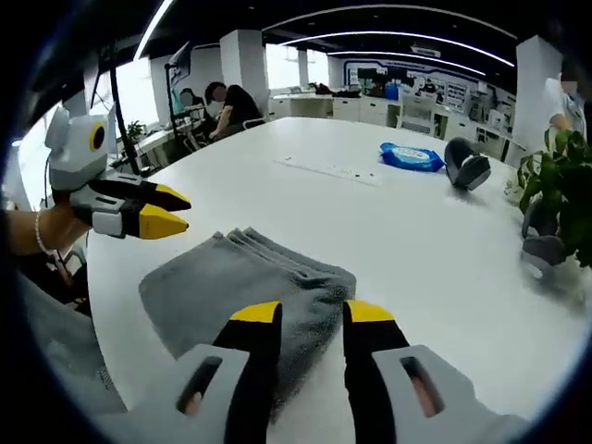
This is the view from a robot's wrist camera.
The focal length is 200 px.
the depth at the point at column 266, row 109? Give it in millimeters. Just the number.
2158
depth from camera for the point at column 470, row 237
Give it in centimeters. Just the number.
24.2
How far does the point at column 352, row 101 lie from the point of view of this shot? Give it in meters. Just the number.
2.310
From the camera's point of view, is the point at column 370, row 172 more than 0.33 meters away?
Yep
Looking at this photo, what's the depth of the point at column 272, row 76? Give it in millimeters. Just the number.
4215
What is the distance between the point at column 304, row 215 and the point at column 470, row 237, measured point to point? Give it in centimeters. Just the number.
29.2
